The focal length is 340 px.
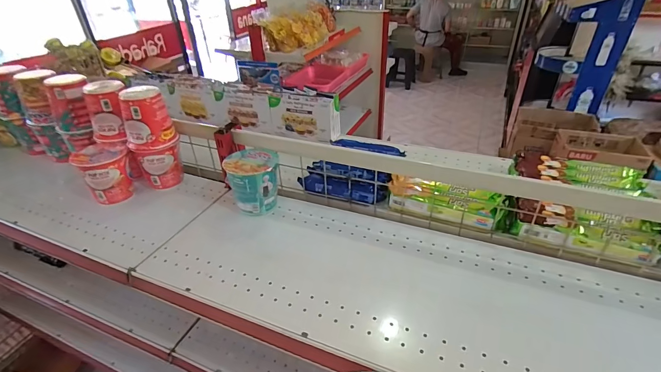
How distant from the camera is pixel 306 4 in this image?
7.103 feet

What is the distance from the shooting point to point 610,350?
17.50 inches

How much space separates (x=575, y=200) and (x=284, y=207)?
21.68 inches

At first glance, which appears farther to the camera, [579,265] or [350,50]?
[350,50]

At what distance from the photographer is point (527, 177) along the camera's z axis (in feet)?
2.25

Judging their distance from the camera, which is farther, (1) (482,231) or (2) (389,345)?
(1) (482,231)

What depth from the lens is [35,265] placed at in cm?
96.3

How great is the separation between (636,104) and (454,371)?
8.047 ft

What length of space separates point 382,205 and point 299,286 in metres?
0.25

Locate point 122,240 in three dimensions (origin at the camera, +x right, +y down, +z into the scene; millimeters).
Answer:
(-392, 102, 650)

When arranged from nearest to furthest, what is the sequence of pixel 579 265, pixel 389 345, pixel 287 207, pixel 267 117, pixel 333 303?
pixel 389 345, pixel 333 303, pixel 579 265, pixel 287 207, pixel 267 117

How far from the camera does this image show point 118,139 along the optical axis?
0.77 meters

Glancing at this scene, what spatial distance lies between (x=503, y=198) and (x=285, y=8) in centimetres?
183.3

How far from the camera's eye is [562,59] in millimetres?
1982

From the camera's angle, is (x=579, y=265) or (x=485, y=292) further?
(x=579, y=265)

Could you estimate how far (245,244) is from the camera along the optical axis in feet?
2.08

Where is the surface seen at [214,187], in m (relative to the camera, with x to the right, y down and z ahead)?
(-0.272, 0.003, 0.806)

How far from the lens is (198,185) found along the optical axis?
813mm

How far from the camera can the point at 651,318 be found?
1.587 feet

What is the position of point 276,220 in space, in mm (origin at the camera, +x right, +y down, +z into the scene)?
(-109, 68, 688)

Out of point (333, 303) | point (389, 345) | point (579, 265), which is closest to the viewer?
point (389, 345)

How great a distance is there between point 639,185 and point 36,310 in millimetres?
1654

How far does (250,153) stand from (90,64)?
1179 millimetres
